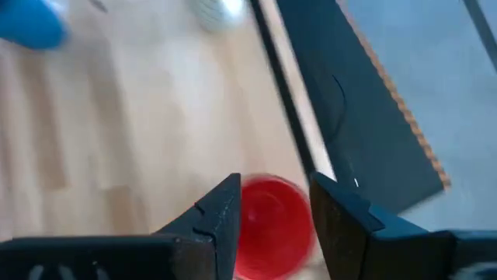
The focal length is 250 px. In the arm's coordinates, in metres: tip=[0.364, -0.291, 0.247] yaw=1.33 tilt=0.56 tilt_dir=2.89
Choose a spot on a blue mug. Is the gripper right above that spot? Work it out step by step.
Blue mug: at (32, 27)
Spot straight below the gripper: (260, 188)
Gap right in the picture ≈ -0.296 m
Gap up in the picture ≈ 0.201 m
Picture right, in the arm's axes = (cos(yaw), sin(yaw)) = (cos(1.33), sin(1.33)) = (0.238, 0.971)
Picture up, in the arm's axes = (-sin(yaw), cos(yaw)) = (-0.971, 0.238)
Move = gap right * picture right + gap up * picture up = -0.296 * (0.238, 0.971) + 0.201 * (-0.971, 0.238) = (-0.266, -0.240) m
Target = tip + move = (0.364, -0.291) + (-0.266, -0.240) = (0.098, -0.531) m
Distance to move = sqrt((-0.266)^2 + (-0.240)^2) = 0.358 m
Lined up (within 0.02 m)? 0.358 >= 0.02, so no
